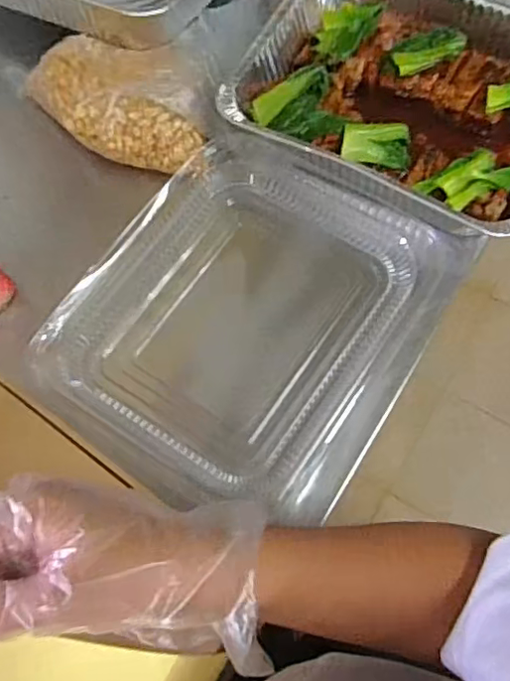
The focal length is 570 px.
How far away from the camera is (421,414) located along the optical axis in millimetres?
1402

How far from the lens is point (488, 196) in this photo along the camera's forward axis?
535mm

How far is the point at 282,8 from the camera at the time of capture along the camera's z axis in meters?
0.626

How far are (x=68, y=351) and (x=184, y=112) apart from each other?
0.259 m

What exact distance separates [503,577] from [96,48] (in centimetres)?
61.9

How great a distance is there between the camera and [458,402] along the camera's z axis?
141.0cm

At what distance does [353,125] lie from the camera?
56.6 cm

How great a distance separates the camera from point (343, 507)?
131.6 centimetres

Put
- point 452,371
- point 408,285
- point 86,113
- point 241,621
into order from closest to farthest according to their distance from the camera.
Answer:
1. point 241,621
2. point 408,285
3. point 86,113
4. point 452,371

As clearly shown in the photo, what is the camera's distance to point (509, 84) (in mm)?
586

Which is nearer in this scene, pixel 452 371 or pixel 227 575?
pixel 227 575

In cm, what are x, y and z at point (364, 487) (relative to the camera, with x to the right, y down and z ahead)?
(26.6, 35.9, 134.5)

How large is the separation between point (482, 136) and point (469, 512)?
99.8cm

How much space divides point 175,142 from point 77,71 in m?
0.123

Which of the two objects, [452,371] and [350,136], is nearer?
[350,136]

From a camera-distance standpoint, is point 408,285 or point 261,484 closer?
point 261,484

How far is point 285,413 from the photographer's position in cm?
50.1

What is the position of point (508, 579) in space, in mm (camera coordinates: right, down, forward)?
(124, 117, 264)

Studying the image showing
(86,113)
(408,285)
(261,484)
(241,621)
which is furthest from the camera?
(86,113)

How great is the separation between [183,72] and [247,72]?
6.3 cm

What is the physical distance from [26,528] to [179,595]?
0.072 m

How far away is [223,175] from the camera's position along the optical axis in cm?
59.7

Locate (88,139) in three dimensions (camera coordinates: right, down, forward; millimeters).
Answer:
(-162, -194, 598)
